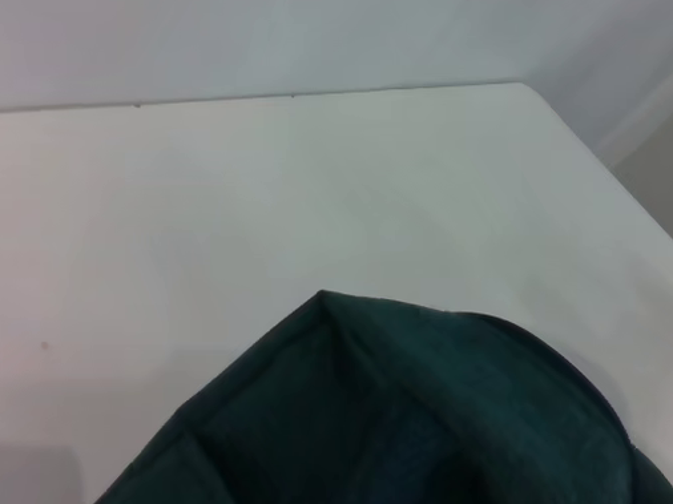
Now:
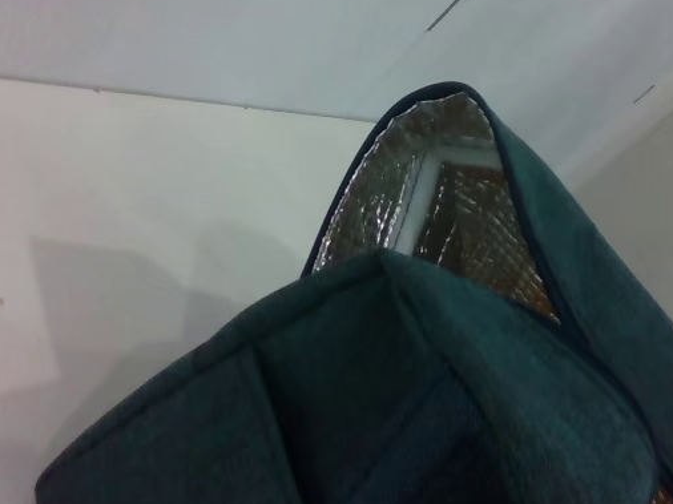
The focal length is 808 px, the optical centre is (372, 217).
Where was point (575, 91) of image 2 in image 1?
[656, 19]
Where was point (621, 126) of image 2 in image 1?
out of view
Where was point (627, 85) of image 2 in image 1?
out of view
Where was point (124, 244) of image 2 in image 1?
[170, 266]
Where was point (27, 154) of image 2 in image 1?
[68, 188]
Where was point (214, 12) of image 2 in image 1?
[242, 13]
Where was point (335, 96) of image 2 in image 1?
[387, 69]
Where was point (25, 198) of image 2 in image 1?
[68, 235]
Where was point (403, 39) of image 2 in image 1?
[452, 2]
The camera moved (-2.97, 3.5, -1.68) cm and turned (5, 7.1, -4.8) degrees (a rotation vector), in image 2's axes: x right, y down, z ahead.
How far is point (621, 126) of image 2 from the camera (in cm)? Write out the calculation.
In image 1: out of view, so can't triangulate
Depth ≈ 129.5 cm
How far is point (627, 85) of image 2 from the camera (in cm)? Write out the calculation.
In image 1: out of view, so can't triangulate
Depth ≈ 110.4 cm
